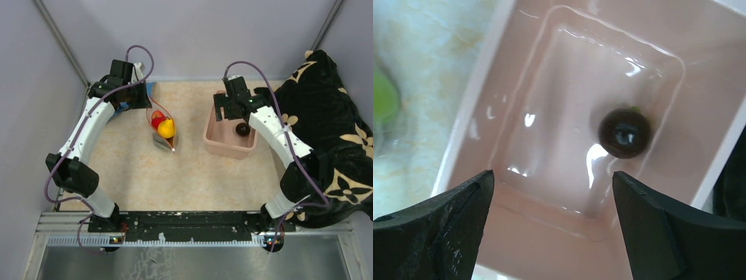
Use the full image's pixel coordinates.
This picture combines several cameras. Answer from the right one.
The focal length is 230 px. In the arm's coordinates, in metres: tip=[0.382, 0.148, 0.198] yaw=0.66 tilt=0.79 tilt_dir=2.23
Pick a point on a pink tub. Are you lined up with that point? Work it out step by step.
Pink tub: at (548, 233)
Spot straight below the gripper: (554, 145)
Error right in the image ≈ -0.005 m
Error up in the image ≈ -0.106 m
Image right, in the arm's axes = (cos(yaw), sin(yaw)) = (cos(0.66), sin(0.66)) = (0.790, 0.613)
Image up, in the arm's axes = (-sin(yaw), cos(yaw)) = (-0.613, 0.790)
Move = error right * image right + error up * image up = -0.005 * (0.790, 0.613) + (-0.106) * (-0.613, 0.790) = (0.061, -0.087) m
New position = tip + move = (0.382, 0.148) + (0.061, -0.087) = (0.443, 0.061) m
Length of the move = sqrt(0.061^2 + (-0.087)^2) = 0.106 m
Lined up (within 0.02 m)? 0.106 >= 0.02, so no
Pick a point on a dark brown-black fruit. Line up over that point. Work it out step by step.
Dark brown-black fruit: at (625, 133)
Spot straight below the gripper: (554, 145)
Error right in the image ≈ 0.084 m
Error up in the image ≈ 0.021 m
Image right, in the arm's axes = (cos(yaw), sin(yaw)) = (cos(0.66), sin(0.66)) = (0.790, 0.613)
Image up, in the arm's axes = (-sin(yaw), cos(yaw)) = (-0.613, 0.790)
Move = error right * image right + error up * image up = 0.084 * (0.790, 0.613) + 0.021 * (-0.613, 0.790) = (0.053, 0.068) m
New position = tip + move = (0.382, 0.148) + (0.053, 0.068) = (0.435, 0.216) m
Length of the move = sqrt(0.053^2 + 0.068^2) = 0.086 m
Already lined up (within 0.02 m)? 0.086 >= 0.02, so no
